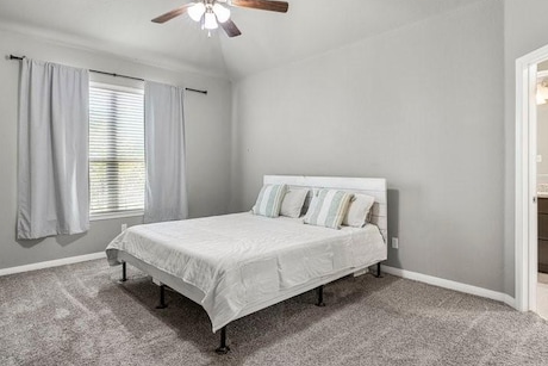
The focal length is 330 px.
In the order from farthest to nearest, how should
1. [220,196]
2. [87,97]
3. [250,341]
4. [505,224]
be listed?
[220,196], [87,97], [505,224], [250,341]

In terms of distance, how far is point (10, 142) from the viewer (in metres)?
3.87

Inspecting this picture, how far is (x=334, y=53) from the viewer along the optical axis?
4269 mm

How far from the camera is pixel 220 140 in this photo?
229 inches

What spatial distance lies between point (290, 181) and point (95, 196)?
2640 millimetres

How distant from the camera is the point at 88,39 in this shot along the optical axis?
4237 mm

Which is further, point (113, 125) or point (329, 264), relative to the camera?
point (113, 125)

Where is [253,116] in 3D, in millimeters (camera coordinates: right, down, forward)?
(-340, -1120, 5524)

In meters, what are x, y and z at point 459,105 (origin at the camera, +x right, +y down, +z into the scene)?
(1.83, -0.77, 3.20)

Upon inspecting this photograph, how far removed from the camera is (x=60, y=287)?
3488 millimetres

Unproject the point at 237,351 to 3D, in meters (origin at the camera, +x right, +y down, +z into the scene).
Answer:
(-0.24, 1.11, 2.27)

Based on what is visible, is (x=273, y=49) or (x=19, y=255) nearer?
(x=19, y=255)

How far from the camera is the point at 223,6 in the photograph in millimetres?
2662

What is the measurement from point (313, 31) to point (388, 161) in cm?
187

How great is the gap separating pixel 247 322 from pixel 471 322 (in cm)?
176

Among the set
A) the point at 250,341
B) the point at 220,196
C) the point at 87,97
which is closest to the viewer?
the point at 250,341

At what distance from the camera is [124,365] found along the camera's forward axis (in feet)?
6.97

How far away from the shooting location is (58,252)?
13.9ft

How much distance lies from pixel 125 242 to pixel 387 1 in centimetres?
361

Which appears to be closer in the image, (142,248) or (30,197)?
(142,248)

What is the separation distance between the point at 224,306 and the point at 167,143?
3.45m

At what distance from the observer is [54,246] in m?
4.20

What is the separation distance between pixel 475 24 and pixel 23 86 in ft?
16.0
